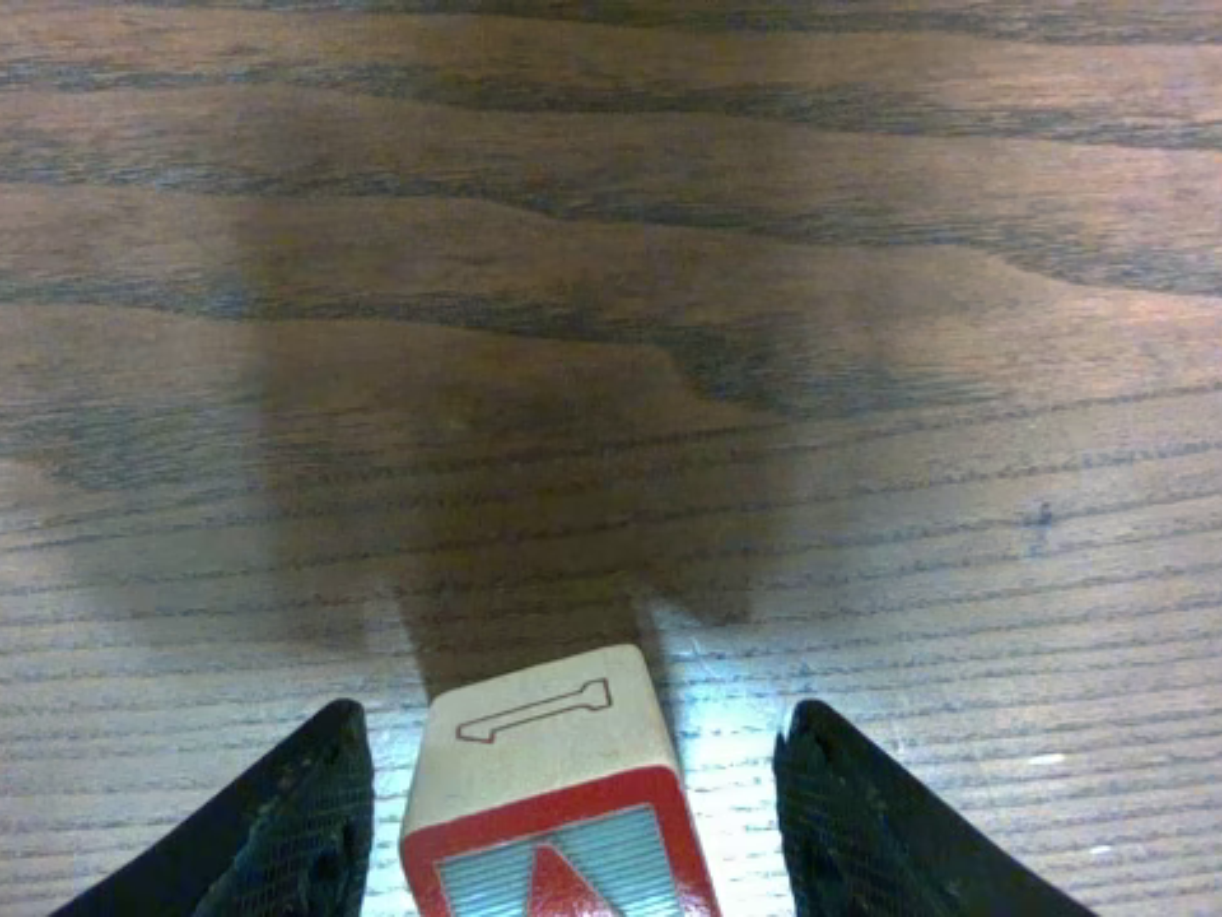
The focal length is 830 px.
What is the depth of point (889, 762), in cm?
7.6
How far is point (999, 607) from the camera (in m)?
0.111
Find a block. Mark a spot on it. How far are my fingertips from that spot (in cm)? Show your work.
Where the fingertips would meet: at (560, 752), depth ≈ 9.5 cm
Block: at (548, 818), depth ≈ 7.9 cm
Forward = object depth − fingertip depth = 7.9 − 9.5 = -1.6 cm
Right of the fingertips ≈ -0.1 cm
Down from the fingertips ≈ 0.1 cm
Distance = √(forward² + right² + down²) = √((-1.6)² + (-0.1)² + 0.1²) = 1.6 cm
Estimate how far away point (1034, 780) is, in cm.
11.6
